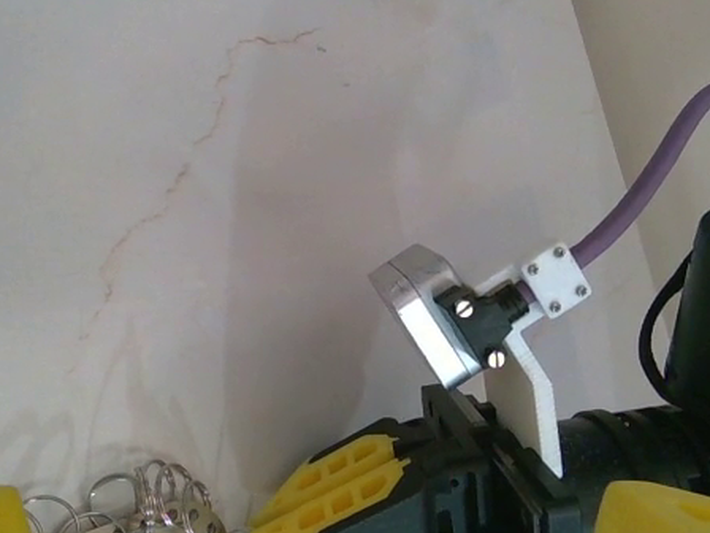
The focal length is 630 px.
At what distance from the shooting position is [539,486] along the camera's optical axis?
0.607ft

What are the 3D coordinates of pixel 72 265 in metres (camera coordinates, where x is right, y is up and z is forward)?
(-0.099, 0.000, 0.210)

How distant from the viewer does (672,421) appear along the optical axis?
0.223 m

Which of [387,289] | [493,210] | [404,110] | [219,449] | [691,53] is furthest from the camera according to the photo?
[691,53]

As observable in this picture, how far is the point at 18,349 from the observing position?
190 mm

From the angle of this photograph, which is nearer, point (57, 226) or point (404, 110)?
point (57, 226)

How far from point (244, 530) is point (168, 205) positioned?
5.12 inches

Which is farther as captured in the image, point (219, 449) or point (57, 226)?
point (219, 449)

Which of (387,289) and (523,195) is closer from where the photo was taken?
(387,289)

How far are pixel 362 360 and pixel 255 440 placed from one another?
75 millimetres

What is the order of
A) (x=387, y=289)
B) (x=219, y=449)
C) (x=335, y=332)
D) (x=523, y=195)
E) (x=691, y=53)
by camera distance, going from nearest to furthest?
(x=387, y=289) → (x=219, y=449) → (x=335, y=332) → (x=523, y=195) → (x=691, y=53)

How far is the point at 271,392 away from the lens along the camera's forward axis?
0.847ft

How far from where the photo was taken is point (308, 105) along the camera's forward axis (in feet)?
1.063

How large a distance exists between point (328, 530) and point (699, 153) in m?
0.613

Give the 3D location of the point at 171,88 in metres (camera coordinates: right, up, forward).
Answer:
(-0.078, 0.076, 0.262)

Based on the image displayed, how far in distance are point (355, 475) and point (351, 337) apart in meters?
0.090

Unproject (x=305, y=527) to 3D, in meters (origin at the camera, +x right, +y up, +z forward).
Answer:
(-0.017, -0.088, 0.207)

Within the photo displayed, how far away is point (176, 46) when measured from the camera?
0.271 meters

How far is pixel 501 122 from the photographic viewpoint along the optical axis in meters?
0.479

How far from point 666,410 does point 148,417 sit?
7.32 inches

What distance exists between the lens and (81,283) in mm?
211

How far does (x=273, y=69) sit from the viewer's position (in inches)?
12.28

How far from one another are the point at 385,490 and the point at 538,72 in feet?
1.483
